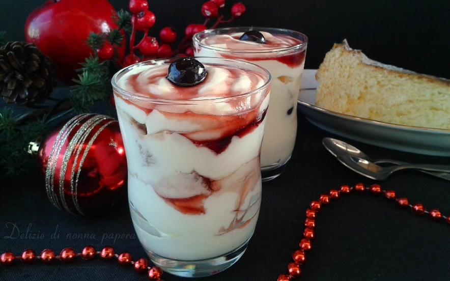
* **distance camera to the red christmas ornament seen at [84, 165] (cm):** 29
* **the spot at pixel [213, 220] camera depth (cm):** 25
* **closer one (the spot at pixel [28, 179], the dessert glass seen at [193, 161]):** dessert glass seen at [193, 161]
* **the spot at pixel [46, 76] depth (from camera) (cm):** 35
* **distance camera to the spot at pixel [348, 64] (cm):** 41
